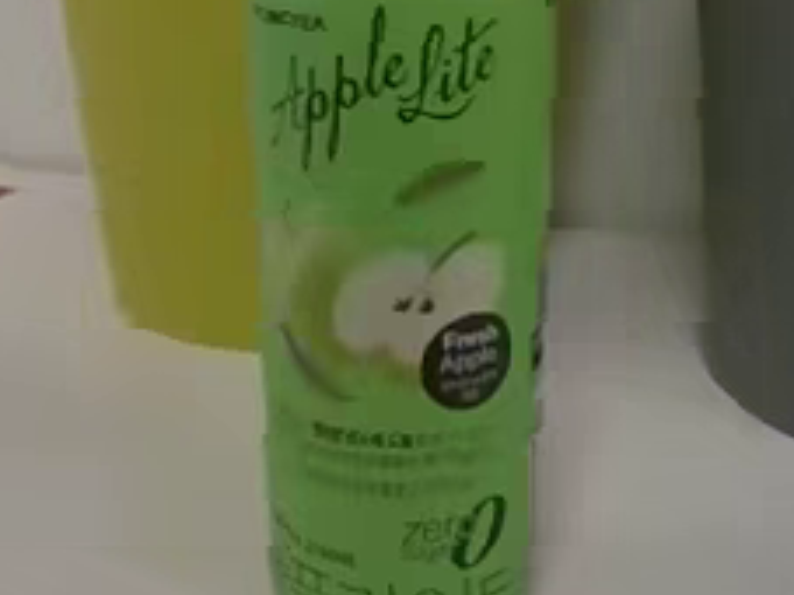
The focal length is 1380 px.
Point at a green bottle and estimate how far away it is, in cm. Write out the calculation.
Location: (397, 257)
Edges: (257, 180), (550, 180)
Apparent size = 550 − 257 = 293 px
Physical size ≈ 6.0 cm
Distance = focal length × physical size / apparent size = 1380 × 6.0 / 293 = 28.3 cm
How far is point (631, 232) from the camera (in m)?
0.587
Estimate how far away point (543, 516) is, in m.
0.378
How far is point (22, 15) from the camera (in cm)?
69.1
